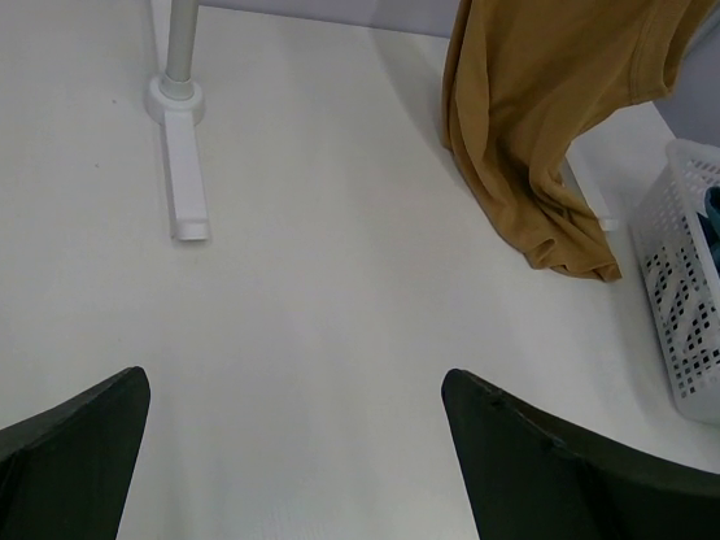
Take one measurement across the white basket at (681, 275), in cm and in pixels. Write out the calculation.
Actual span: about 29.6 cm
Edges: (674, 140), (674, 396)
Apparent span = 396 - 140 = 256 px
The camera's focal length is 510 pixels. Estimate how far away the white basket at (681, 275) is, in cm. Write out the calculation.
Distance from the camera = focal length * actual span / apparent span = 510 * 29.6 / 256 = 59.0 cm
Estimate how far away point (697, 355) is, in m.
0.51
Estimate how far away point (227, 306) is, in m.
0.45
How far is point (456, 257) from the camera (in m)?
0.55
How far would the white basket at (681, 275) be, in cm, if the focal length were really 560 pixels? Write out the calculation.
Distance from the camera = focal length * actual span / apparent span = 560 * 29.6 / 256 = 64.8 cm
